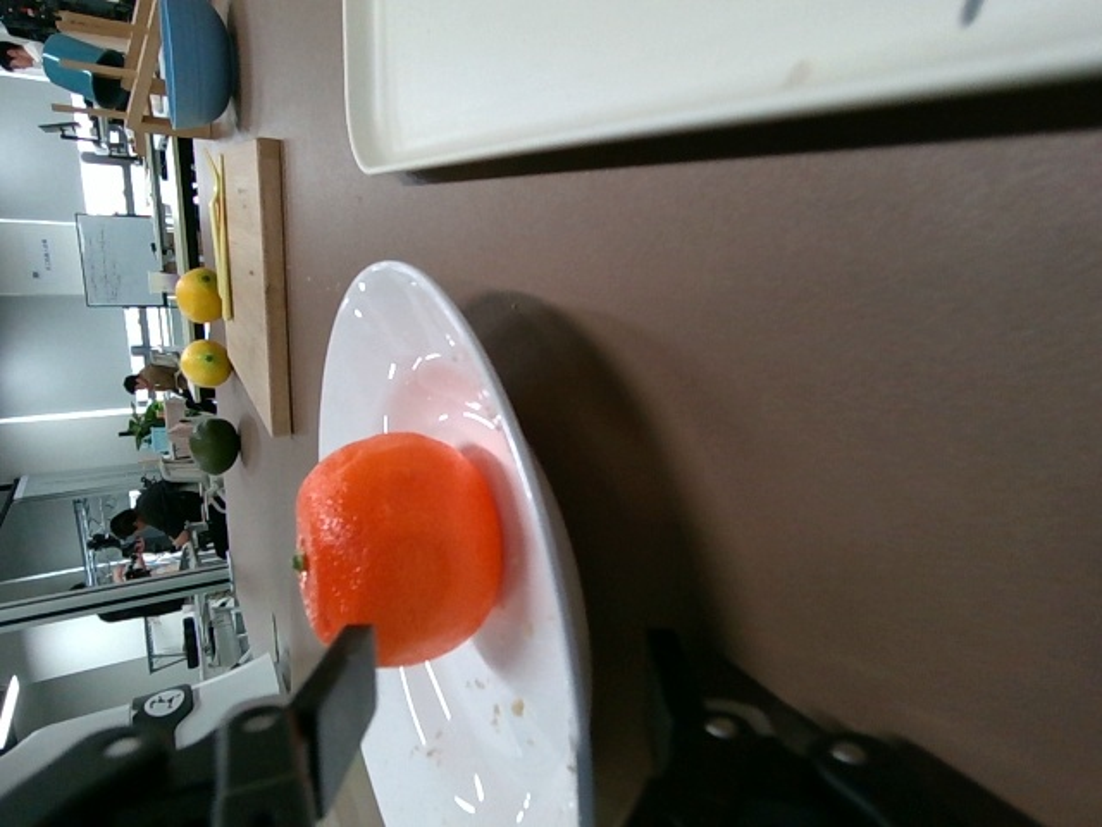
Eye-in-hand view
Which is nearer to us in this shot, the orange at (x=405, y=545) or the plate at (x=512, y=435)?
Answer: the plate
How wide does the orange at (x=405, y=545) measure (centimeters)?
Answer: approx. 6.2 centimeters
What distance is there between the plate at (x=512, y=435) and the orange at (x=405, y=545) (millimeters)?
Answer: approx. 67 millimeters
